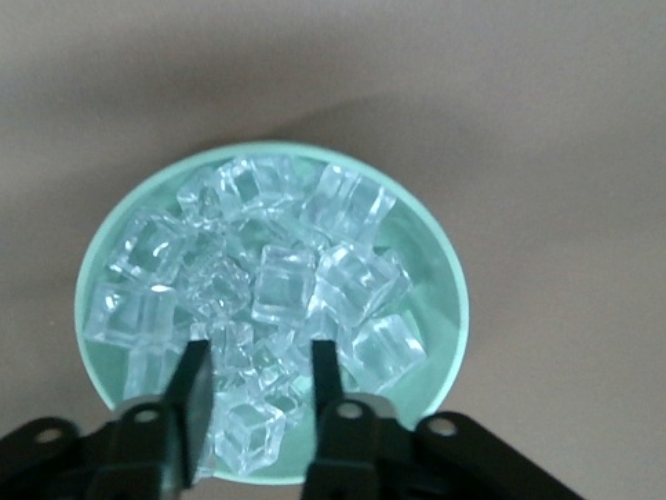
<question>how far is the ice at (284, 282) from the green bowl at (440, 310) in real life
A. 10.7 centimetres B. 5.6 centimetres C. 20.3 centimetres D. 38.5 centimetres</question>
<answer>B</answer>
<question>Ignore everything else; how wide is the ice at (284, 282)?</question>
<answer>2.1 centimetres</answer>
